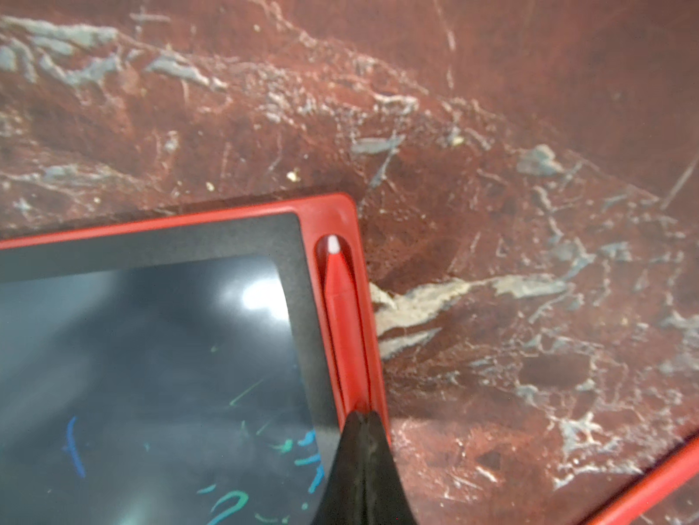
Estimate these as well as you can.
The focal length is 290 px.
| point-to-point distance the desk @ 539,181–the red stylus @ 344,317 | 62 millimetres |
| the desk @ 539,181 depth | 74 millimetres |
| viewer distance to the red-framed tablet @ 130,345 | 98 millimetres |
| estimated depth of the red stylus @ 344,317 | 86 millimetres |
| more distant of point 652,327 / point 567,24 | Point 652,327 |
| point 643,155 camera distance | 69 millimetres |
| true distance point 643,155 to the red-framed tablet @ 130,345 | 154 millimetres |
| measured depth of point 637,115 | 67 millimetres |
